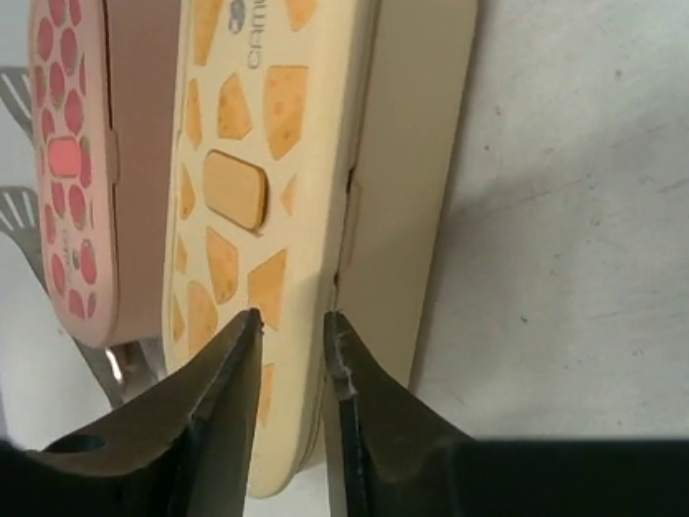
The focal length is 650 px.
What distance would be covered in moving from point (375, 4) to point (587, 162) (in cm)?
6.5

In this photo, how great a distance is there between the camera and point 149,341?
364 millimetres

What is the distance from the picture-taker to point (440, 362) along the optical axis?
20.7 cm

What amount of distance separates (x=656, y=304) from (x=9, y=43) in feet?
1.848

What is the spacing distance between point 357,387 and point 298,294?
71 millimetres

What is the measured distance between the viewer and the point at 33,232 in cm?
49.1

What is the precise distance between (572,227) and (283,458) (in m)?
0.100

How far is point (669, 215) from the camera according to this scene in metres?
0.150

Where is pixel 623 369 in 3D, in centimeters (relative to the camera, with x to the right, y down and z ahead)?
(6.9, 2.7, 16.1)

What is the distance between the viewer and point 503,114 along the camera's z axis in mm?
181

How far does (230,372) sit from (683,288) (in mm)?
104

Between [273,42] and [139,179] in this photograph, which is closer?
[273,42]

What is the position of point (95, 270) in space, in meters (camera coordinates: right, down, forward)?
(-0.117, 0.005, 0.298)

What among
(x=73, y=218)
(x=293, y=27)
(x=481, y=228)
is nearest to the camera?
(x=293, y=27)

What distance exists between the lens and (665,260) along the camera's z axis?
0.498ft

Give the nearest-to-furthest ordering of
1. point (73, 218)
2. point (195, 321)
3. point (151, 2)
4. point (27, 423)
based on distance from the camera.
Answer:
point (195, 321) < point (151, 2) < point (73, 218) < point (27, 423)

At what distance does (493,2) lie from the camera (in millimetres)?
180

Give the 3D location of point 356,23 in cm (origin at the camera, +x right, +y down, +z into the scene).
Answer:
(0.3, -5.4, 14.8)

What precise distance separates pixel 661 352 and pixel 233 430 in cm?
10.1

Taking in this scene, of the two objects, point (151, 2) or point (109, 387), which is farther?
point (109, 387)

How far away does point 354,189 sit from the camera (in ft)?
0.539

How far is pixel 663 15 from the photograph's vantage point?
147mm

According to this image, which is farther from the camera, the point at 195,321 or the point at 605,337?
the point at 195,321
